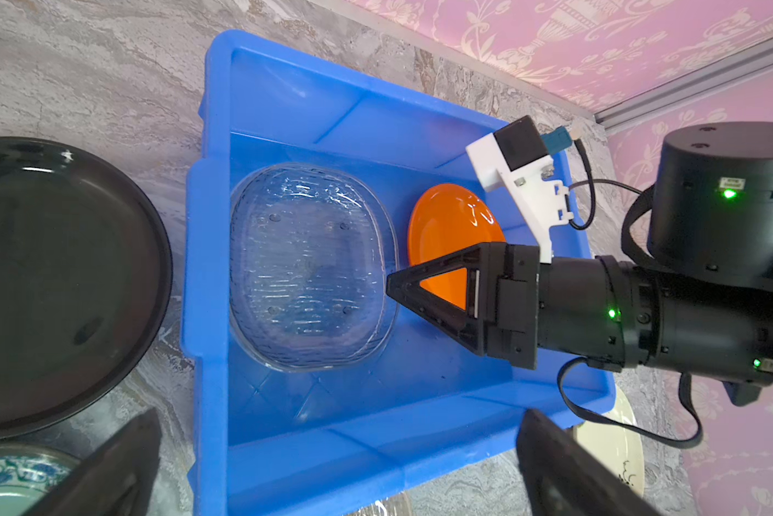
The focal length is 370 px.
Q: What is the bright blue rectangular plastic bin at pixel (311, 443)'s position relative to the fingertips, in the tool frame?
A. left 16 mm, down 149 mm, forward 97 mm
B. left 16 mm, up 149 mm, forward 97 mm
A: A.
Q: Should you shift left or right to be lined up with the orange plate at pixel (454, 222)?
A. left
B. right
A: B.
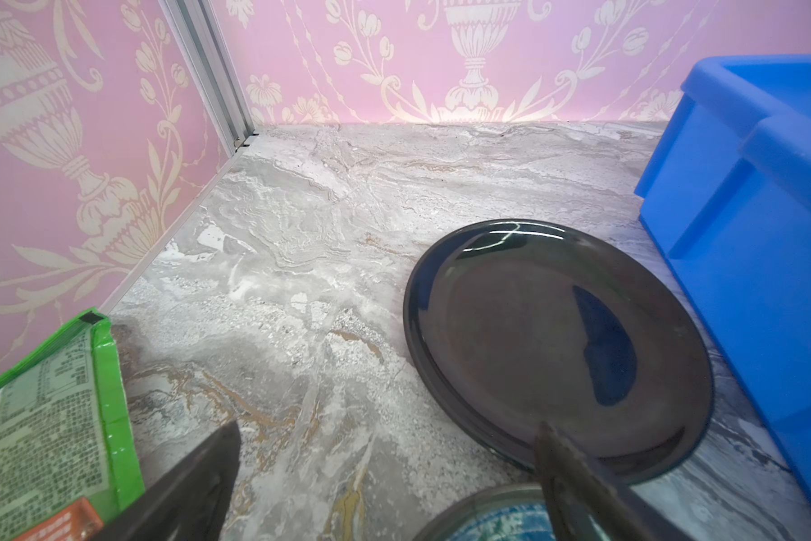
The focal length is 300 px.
Q: What is the blue plastic bin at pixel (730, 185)'s position relative to the fingertips, in the tool frame?
A. left 174 mm, up 53 mm, forward 88 mm
B. right 174 mm, down 53 mm, forward 88 mm
C. left 174 mm, down 53 mm, forward 88 mm
D. right 174 mm, up 53 mm, forward 88 mm
A: D.
Q: Should you shift left or right to be lined up with the black plate at pixel (547, 329)?
A. right
B. left
A: A.
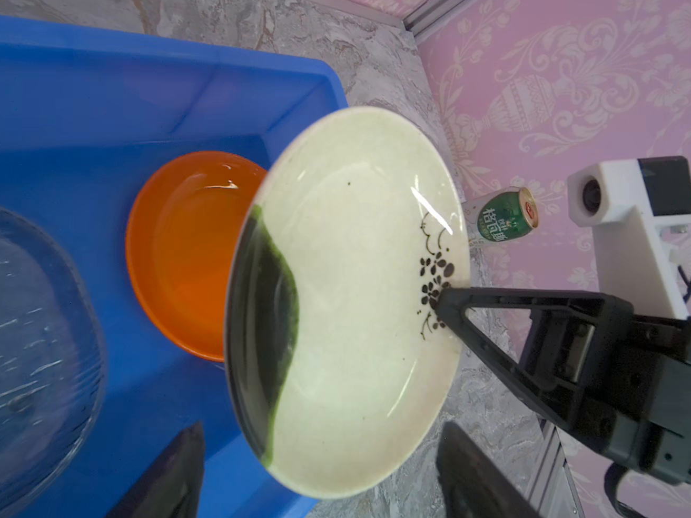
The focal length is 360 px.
Q: What is the blue plastic bin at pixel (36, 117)'s position relative to the fingertips, in the tool frame?
A. left 149 mm, down 58 mm, forward 135 mm
B. right 149 mm, up 58 mm, forward 135 mm
C. right 149 mm, down 58 mm, forward 135 mm
D. left 149 mm, up 58 mm, forward 135 mm
A: D.
Q: Should you shift left or right to be lined up with the cream plate at pixel (341, 349)?
A. left
B. right
A: B.
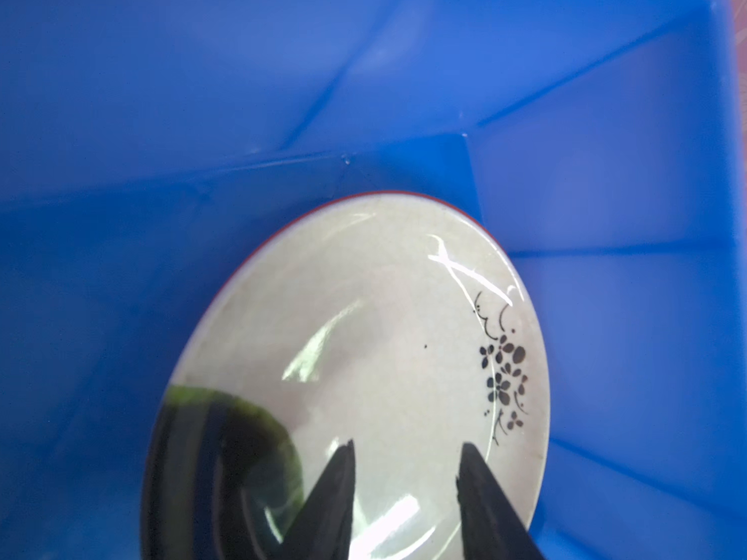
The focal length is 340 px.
Q: What is the cream plate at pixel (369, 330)'s position relative to the fingertips, in the tool frame? Report lengths in millimetres.
A: Left 13 mm, up 14 mm, forward 40 mm
